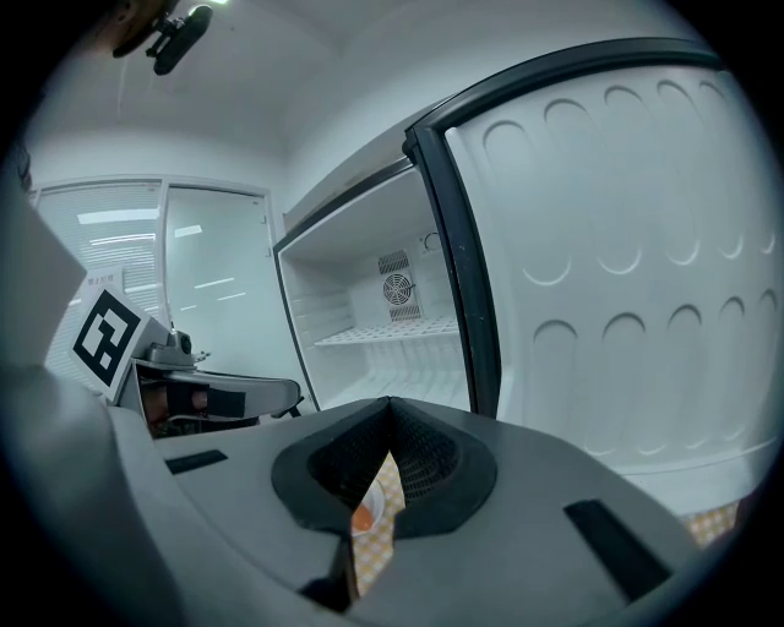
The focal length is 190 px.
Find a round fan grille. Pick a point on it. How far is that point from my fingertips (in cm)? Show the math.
Where the fingertips would meet: at (380, 397), depth ~ 10.7 cm
Round fan grille: at (398, 285), depth ~ 47.6 cm
Ahead = object depth - fingertip depth = 47.6 - 10.7 = 36.9 cm
Right of the fingertips ~ 2.3 cm
Down from the fingertips ~ -11.6 cm
Total distance = sqrt(ahead**2 + right**2 + down**2) = sqrt(36.9**2 + 2.3**2 + (-11.6)**2) = 38.7 cm
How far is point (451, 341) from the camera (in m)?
0.444
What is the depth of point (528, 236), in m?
0.122
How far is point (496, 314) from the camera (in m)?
0.151
